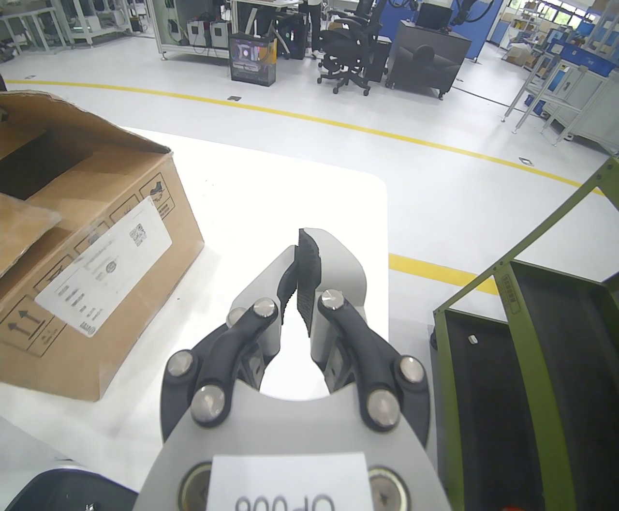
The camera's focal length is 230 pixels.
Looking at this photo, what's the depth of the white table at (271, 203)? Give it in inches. Around 18.0 inches.
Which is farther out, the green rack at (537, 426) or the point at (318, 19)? The point at (318, 19).
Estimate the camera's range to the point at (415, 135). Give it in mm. Around 2149 millimeters.
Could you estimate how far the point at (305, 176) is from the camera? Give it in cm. Around 51.9 centimeters.
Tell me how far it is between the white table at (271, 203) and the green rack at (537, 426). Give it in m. Around 0.716 meters.
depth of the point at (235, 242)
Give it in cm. Around 39.2 centimeters.
